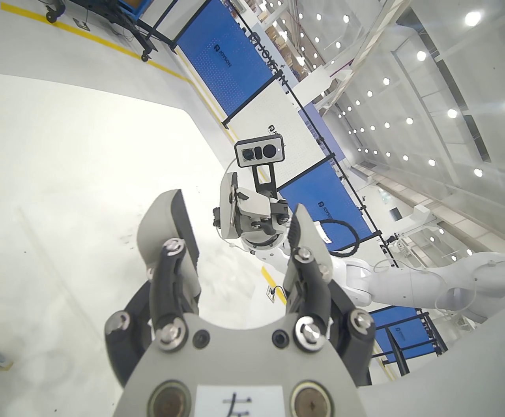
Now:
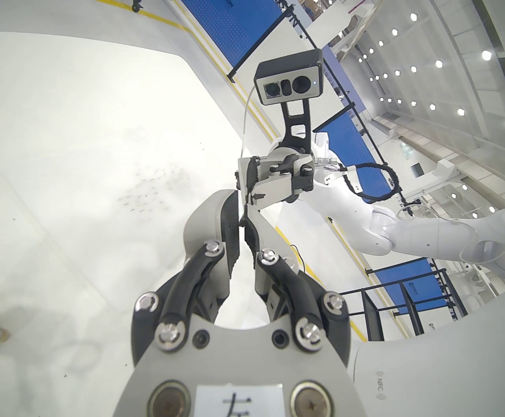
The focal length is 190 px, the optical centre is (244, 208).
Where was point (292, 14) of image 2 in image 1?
[281, 76]
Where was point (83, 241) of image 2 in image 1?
[83, 275]
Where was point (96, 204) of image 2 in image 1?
[99, 240]
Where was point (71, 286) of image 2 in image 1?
[68, 317]
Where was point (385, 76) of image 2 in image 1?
[362, 130]
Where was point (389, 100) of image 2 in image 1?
[366, 151]
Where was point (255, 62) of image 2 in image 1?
[248, 113]
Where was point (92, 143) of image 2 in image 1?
[102, 185]
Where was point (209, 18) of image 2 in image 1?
[209, 74]
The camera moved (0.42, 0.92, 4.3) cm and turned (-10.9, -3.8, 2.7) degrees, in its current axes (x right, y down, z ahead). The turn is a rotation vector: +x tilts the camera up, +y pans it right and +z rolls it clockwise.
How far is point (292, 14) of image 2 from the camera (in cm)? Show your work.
In image 1: (281, 76)
Lens distortion: too large to triangulate
Estimated depth ~ 211.1 cm
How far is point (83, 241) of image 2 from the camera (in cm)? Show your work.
In image 1: (83, 275)
Lens distortion: too large to triangulate
Estimated depth ~ 21.3 cm
